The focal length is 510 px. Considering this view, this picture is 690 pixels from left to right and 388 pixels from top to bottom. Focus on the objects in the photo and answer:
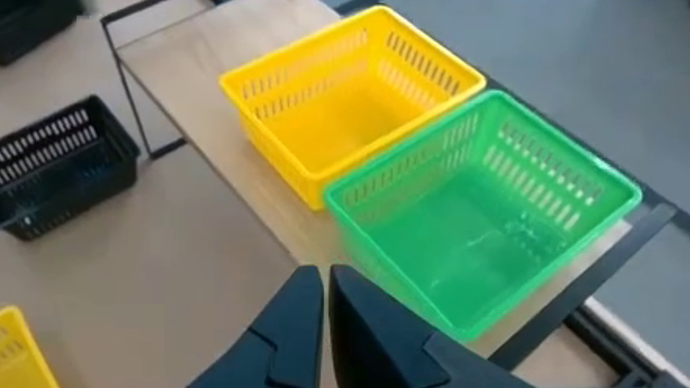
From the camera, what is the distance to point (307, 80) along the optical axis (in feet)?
1.27

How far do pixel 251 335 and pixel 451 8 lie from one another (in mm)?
2226

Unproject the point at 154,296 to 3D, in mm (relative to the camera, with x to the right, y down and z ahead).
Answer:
(-178, 96, 454)

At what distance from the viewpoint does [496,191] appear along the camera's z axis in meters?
0.37

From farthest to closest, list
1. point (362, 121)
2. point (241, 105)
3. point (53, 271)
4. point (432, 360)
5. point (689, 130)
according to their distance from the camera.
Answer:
point (689, 130)
point (53, 271)
point (362, 121)
point (241, 105)
point (432, 360)

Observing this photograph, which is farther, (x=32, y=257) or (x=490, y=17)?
(x=490, y=17)

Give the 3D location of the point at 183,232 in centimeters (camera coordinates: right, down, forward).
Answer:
(-16.3, 3.9, 49.7)

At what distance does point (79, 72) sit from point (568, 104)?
161.1 cm

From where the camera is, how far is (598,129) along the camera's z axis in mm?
1742

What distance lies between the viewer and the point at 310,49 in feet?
1.23

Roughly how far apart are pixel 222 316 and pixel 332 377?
0.11 m

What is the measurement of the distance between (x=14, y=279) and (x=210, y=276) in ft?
0.62

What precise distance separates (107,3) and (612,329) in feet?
2.46

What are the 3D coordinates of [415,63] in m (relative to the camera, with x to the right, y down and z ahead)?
(0.050, -0.096, 0.384)

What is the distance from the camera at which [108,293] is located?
1.480 feet

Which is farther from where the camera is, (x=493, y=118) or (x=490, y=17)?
(x=490, y=17)

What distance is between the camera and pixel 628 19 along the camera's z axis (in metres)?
2.12

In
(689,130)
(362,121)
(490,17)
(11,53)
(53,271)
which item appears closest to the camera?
(362,121)

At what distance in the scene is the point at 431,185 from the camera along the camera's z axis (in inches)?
14.41

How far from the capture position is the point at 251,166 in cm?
37.1

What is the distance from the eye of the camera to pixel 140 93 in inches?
24.14

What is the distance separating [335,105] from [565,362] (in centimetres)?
29.0

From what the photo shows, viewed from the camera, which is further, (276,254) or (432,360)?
(276,254)
